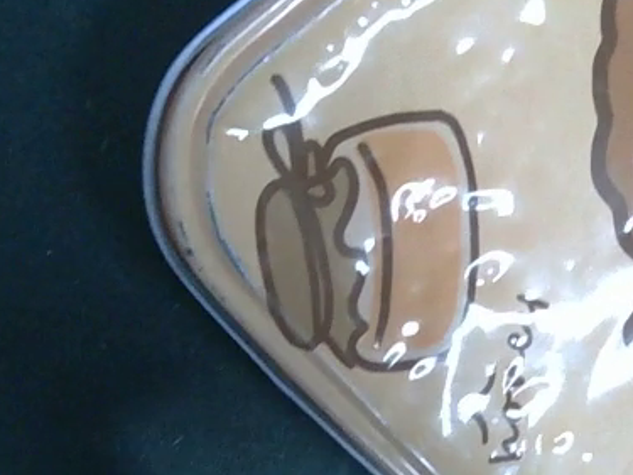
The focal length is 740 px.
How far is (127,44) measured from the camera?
77 millimetres

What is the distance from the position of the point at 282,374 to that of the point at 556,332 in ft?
0.122

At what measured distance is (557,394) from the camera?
0.096 meters

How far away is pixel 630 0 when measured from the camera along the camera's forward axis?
0.284 ft

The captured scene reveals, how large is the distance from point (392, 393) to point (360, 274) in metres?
0.016

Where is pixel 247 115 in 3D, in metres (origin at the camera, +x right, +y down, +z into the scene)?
(-0.007, -0.012, 0.077)

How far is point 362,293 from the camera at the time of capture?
0.275 feet

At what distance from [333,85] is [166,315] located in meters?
0.031

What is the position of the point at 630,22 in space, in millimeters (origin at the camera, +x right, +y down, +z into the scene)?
(39, -27, 87)

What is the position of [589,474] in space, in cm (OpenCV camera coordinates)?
(4.0, 3.5, 10.2)

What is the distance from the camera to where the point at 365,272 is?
8.4 cm

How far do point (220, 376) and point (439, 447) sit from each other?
29mm

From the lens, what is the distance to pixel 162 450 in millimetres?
88

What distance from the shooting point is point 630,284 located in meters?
0.096

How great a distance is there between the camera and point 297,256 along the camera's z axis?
0.081 metres

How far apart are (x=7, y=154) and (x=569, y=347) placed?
0.070 m

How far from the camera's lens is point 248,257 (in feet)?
0.261

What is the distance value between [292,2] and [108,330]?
0.040 metres
